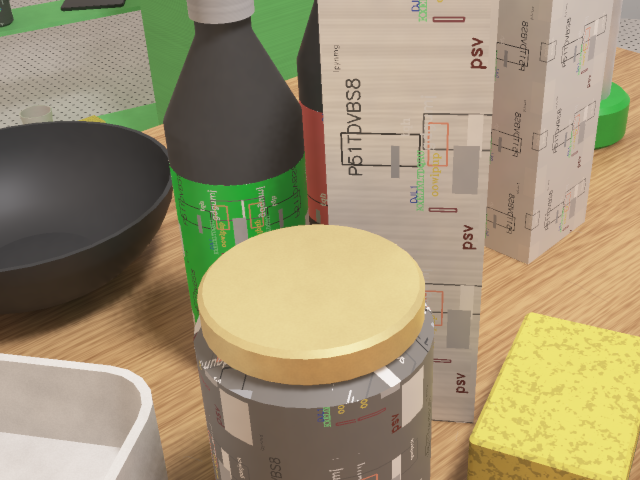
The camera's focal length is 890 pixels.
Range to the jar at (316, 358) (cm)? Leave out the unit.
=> 28.7
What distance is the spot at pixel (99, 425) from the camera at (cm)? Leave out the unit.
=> 43.5
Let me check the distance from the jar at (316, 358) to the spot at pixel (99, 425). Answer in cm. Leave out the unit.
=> 19.0
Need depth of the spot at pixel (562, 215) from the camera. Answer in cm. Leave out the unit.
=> 57.4
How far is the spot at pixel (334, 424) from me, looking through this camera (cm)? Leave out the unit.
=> 29.8
